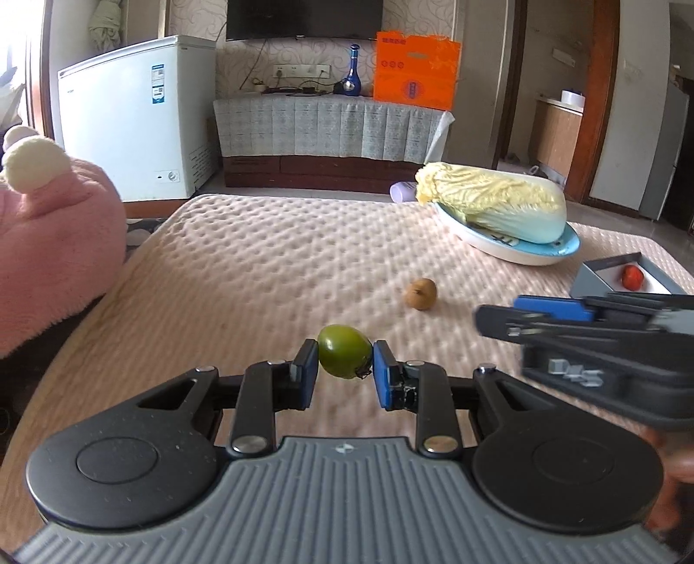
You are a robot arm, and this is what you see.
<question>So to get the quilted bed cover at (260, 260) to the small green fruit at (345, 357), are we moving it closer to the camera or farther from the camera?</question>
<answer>closer</answer>
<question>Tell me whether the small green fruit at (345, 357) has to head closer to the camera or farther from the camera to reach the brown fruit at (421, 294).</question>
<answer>farther</answer>
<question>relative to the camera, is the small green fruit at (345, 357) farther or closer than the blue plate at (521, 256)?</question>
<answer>closer</answer>
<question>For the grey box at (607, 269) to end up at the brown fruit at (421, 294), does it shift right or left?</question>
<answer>left</answer>
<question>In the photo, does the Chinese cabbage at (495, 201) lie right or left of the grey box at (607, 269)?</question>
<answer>left</answer>
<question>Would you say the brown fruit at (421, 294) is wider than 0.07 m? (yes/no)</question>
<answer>No.</answer>
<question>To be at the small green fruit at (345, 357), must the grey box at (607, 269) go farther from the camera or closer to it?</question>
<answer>closer</answer>
